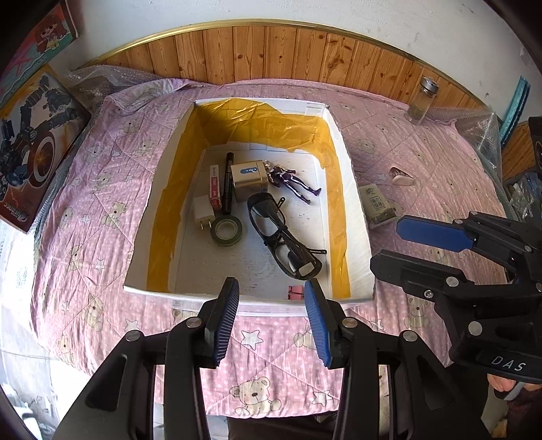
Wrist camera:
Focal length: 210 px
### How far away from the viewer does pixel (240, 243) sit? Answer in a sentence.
I'd estimate 30.2 cm.

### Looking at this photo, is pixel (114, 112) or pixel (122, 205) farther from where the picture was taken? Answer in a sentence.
Pixel (114, 112) lies farther out.

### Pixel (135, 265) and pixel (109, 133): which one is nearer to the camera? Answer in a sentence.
Pixel (135, 265) is nearer the lens.

